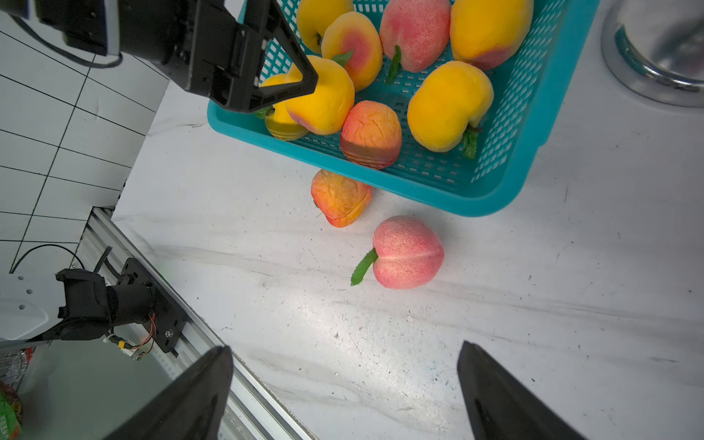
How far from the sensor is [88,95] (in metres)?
0.508

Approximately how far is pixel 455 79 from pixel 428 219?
5.48 inches

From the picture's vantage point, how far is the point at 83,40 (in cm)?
13.4

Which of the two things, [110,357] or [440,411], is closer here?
[440,411]

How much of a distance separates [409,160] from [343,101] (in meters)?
0.107

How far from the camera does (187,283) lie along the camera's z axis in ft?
1.399

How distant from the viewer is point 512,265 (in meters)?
0.258

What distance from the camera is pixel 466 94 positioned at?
233 mm

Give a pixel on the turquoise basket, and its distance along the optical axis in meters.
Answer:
(475, 202), 0.185 meters

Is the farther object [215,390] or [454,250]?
[454,250]

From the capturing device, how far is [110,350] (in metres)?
0.477

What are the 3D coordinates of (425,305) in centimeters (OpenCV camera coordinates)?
(9.4, 9.1, 28.3)

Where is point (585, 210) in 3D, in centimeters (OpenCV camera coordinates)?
(23.9, -0.9, 24.2)

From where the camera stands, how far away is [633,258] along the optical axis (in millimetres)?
224

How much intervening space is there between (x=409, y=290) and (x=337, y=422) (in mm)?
173

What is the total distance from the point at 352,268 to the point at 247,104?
216 mm

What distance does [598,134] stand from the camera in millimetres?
248

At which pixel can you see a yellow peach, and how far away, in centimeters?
[324, 95], 25.9 centimeters

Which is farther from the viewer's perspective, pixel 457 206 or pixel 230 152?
pixel 230 152
